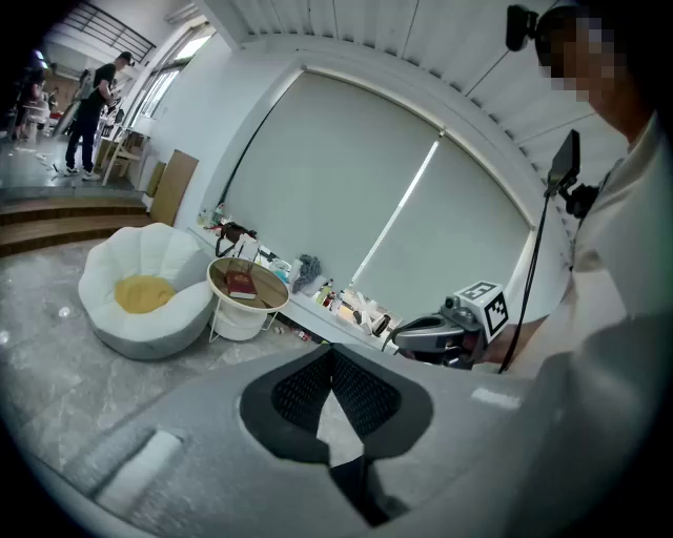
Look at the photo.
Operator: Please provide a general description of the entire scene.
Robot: This is a wide-angle view of a bright indoor room with a grey floor, a white ribbed ceiling and large windows covered by closed blinds. A pale shell-shaped chair and a small round table stand near a ledge crowded with assorted items, while a person wearing mounted equipment is close to the camera on the right. In the background on the left, wooden steps lead up to a raised area where other people are present.
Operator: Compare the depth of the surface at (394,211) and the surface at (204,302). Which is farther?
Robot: The surface at (394,211)
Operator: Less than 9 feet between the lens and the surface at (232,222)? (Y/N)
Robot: Y
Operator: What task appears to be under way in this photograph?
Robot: A person wearing mounted equipment appears to be operating hand-held grippers, possibly to record a demonstration, although the specific task is not clear.
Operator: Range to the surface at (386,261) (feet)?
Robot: 5.1 feet
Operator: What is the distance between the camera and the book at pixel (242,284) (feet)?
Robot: 3.0 feet
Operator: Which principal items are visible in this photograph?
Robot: The photograph shows gripper jaws, a shell-shaped chair with a yellow cushion, a small round table holding a dark red book, a cluttered ledge, window blinds, wooden steps and several people.
